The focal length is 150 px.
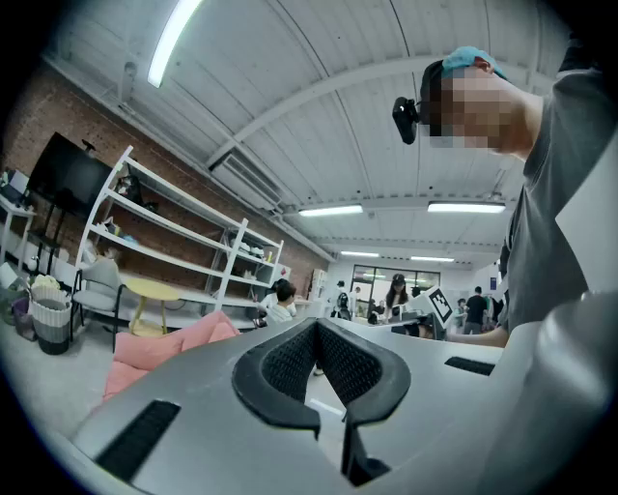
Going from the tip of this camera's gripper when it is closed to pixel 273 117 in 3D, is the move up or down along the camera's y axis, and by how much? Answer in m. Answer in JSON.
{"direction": "up", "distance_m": 1.473}

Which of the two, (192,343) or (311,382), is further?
(311,382)

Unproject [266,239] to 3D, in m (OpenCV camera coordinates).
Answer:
(-0.953, -0.161, 2.874)

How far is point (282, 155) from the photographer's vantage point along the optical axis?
6.658 feet

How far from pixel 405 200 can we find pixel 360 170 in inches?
37.85

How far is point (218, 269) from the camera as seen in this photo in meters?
2.579

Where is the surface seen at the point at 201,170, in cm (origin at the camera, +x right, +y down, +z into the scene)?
(-201.3, -138.3, 207.3)

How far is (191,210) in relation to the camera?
2.075 m

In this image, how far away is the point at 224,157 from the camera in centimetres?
207.3

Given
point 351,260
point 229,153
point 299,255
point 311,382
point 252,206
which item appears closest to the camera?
point 311,382

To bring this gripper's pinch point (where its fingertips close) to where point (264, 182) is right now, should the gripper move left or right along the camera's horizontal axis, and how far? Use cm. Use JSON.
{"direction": "left", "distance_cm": 89.9}

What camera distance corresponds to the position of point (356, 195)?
2602mm

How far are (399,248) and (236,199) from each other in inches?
179.86

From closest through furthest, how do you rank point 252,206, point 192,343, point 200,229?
point 192,343 → point 200,229 → point 252,206

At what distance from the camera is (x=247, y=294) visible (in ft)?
10.545

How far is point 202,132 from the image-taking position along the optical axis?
1644mm

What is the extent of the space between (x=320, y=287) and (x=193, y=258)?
4.483 metres

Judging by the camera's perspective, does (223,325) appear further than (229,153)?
No

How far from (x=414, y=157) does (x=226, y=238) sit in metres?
3.392

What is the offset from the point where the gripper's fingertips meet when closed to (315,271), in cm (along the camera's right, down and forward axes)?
(8.2, 88.7, 553.9)

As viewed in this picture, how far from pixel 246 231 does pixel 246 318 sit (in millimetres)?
1931

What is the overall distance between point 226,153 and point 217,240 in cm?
162.6

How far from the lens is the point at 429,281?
486.7 cm

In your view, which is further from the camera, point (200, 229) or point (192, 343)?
point (200, 229)

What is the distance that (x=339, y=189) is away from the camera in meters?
2.542

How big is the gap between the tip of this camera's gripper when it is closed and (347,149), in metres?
2.165

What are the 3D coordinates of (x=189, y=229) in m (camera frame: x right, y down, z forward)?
(-2.170, -0.310, 2.112)
